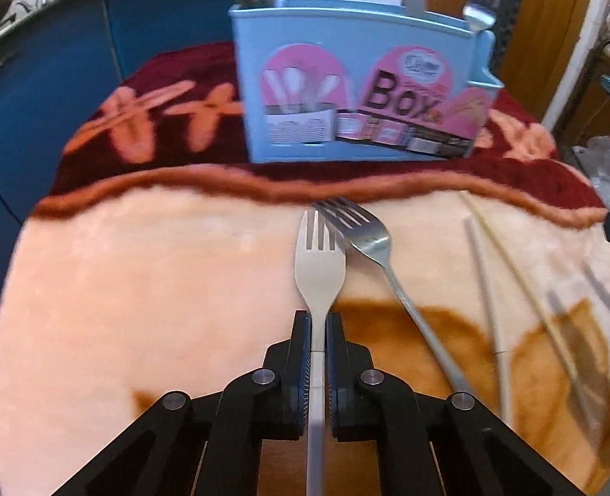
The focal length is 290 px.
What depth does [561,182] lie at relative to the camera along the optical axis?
0.659 ft

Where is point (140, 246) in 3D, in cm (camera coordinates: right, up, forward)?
(-9.8, 0.1, 15.4)

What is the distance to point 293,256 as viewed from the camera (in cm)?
15.2

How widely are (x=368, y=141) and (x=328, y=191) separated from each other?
48 mm

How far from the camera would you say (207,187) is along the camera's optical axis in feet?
0.59

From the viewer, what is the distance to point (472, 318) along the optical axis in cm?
13.3

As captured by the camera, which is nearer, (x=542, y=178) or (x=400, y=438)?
(x=400, y=438)

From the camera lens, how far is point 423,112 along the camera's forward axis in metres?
0.17

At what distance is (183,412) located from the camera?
6.3 centimetres

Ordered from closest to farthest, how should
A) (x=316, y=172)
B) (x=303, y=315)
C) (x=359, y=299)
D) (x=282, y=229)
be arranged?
(x=303, y=315), (x=359, y=299), (x=282, y=229), (x=316, y=172)

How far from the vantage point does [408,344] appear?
12.7 cm

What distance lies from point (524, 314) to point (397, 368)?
8.8 centimetres

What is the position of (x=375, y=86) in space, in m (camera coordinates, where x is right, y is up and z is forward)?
(0.042, 0.097, 0.152)

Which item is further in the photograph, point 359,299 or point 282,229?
point 282,229

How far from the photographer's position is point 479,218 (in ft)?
0.56

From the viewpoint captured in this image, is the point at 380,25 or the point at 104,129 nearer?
the point at 380,25

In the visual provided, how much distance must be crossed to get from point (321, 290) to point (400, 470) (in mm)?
90

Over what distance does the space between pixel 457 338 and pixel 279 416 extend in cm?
10.2

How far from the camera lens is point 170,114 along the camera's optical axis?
0.778 feet

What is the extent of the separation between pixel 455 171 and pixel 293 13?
0.16 metres

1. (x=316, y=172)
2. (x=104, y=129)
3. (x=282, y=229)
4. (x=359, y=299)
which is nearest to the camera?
(x=359, y=299)

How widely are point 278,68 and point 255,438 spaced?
0.17m

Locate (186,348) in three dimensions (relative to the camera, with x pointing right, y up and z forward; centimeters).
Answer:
(-5.7, -4.8, 12.5)
